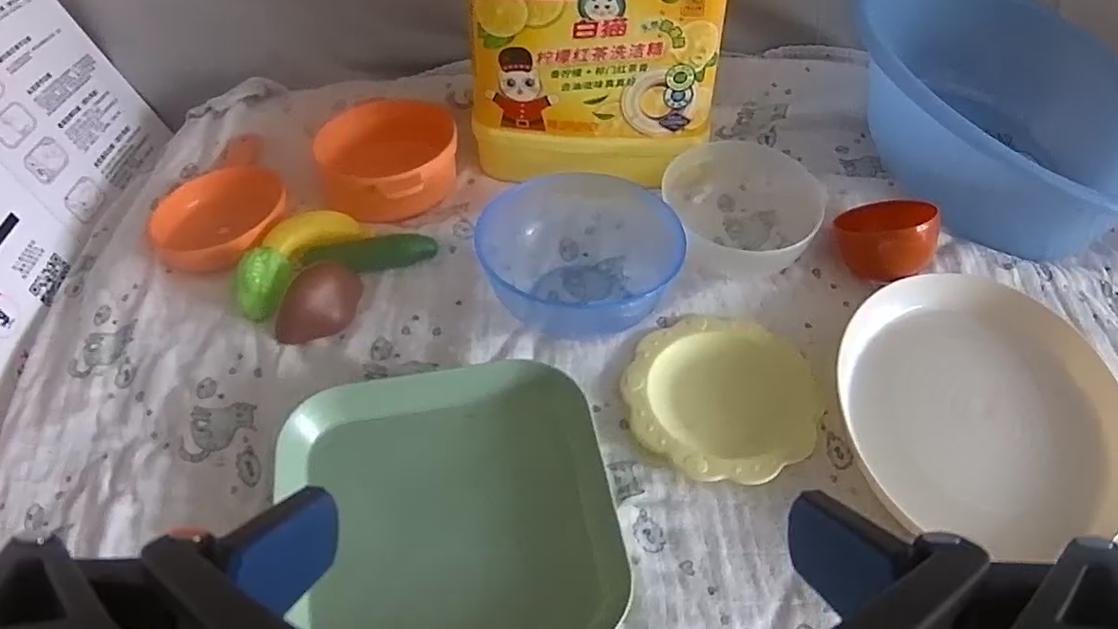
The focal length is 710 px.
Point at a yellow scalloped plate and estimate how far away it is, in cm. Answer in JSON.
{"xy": [720, 398], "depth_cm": 33.4}
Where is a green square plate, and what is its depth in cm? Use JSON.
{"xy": [459, 503], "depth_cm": 29.4}
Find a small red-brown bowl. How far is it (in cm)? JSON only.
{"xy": [886, 238], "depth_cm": 35.8}
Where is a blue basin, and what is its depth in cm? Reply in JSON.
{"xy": [1019, 113], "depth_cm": 49.9}
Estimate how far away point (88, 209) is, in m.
0.464
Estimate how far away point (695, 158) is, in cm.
40.2
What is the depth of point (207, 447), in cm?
31.0
